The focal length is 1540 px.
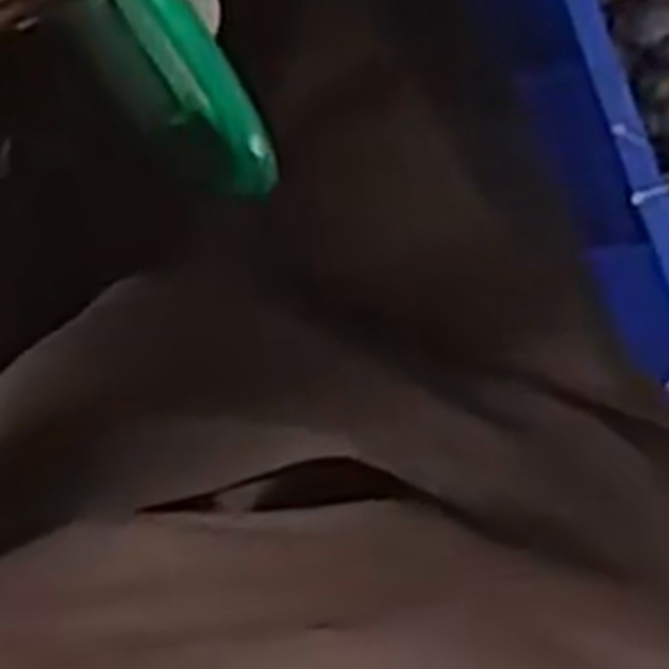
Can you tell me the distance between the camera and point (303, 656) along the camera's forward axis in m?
0.256

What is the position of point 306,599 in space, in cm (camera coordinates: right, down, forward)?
(-0.5, 4.7, 27.6)

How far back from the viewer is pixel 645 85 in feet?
2.856

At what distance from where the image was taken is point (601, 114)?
2.671ft

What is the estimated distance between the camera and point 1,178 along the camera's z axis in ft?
1.704

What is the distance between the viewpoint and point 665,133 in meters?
0.866

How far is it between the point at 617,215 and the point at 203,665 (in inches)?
24.19

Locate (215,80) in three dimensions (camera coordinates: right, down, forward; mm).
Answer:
(-28, -59, 353)

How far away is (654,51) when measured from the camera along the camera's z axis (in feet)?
2.844

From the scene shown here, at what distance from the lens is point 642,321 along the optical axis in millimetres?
839

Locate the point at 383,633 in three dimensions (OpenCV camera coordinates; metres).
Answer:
(0.008, 0.052, 0.269)

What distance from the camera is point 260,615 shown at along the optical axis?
0.266 meters

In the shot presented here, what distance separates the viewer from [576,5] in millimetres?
807
